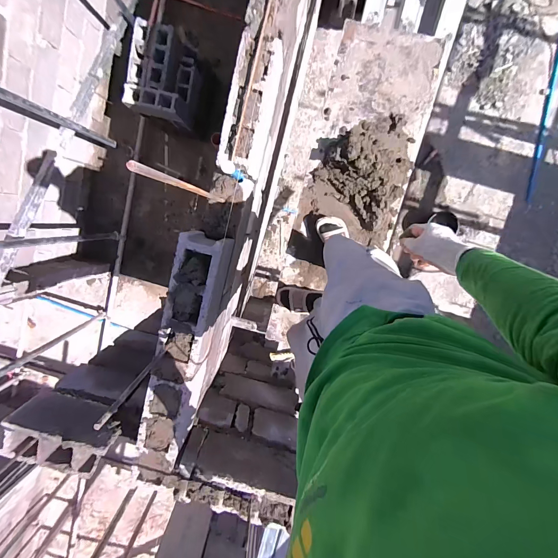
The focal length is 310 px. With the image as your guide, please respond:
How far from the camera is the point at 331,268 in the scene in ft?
2.46

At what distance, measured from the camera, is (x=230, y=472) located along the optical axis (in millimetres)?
934

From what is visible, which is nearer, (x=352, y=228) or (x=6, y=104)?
(x=352, y=228)

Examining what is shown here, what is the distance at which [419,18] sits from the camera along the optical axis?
1143mm

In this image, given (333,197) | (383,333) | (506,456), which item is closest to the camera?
(506,456)

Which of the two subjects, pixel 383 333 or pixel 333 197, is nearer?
pixel 383 333

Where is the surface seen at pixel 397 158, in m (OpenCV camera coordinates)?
(0.462, -0.478, 1.226)

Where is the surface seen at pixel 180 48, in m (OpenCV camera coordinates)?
(-0.642, -1.505, 1.879)

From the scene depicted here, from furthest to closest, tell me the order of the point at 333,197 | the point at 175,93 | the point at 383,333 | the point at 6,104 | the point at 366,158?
the point at 175,93 > the point at 6,104 > the point at 333,197 > the point at 366,158 > the point at 383,333

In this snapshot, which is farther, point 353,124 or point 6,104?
point 6,104

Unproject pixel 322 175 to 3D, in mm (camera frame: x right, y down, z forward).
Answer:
(176, -431, 1260)

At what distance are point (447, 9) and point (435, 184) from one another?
1.61 m

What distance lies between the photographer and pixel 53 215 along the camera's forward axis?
2.13 m

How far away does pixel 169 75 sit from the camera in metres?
1.90

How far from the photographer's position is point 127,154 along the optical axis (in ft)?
8.04

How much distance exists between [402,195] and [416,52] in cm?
52.2

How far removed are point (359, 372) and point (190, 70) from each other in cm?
230.6

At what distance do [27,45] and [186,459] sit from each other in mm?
2324

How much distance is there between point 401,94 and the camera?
1.19 m

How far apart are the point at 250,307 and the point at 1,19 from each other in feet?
7.79

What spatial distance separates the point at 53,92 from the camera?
6.001ft

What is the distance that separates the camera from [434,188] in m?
2.60

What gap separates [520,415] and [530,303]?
0.25 m
